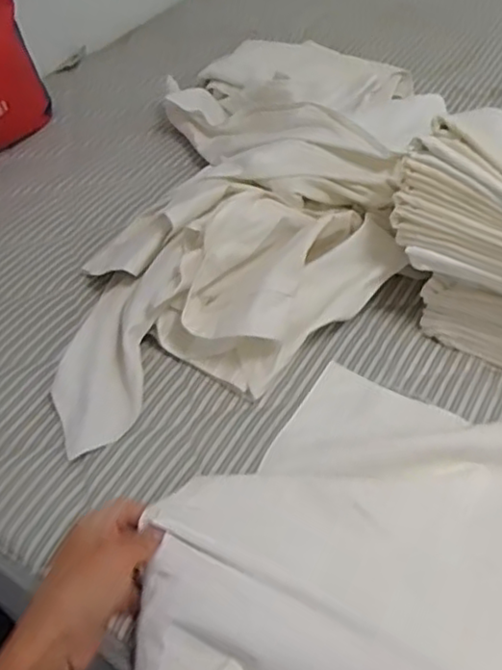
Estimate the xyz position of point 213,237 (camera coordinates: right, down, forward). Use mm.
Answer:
(-39, -102, 683)

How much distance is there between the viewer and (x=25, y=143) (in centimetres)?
101.1

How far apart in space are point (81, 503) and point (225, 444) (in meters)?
0.14

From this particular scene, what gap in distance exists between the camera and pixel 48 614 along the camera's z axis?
0.49 meters

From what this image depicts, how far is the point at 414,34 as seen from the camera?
120.7 cm

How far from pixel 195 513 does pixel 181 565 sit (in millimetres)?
51

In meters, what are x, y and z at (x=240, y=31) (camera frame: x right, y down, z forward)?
(-0.020, -0.590, 1.233)

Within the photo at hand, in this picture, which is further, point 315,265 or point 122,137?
point 122,137

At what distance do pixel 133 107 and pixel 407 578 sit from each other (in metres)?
0.82

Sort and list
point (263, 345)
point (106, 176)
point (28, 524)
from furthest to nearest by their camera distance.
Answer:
point (106, 176) > point (263, 345) > point (28, 524)

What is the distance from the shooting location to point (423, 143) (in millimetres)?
623

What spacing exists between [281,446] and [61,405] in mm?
217

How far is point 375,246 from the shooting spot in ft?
2.34

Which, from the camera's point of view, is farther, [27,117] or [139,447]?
[27,117]

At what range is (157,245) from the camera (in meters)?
0.72

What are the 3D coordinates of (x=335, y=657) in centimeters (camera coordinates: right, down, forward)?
(6.0, 22.5, 53.4)

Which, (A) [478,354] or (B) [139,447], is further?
(A) [478,354]

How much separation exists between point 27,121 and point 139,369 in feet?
1.76

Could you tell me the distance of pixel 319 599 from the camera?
55.7 cm

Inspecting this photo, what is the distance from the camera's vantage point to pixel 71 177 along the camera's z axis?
938 mm

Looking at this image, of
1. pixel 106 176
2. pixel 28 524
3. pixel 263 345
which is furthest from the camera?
pixel 106 176

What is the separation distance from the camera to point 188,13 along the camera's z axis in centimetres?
132.0

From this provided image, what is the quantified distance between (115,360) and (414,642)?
1.148 ft
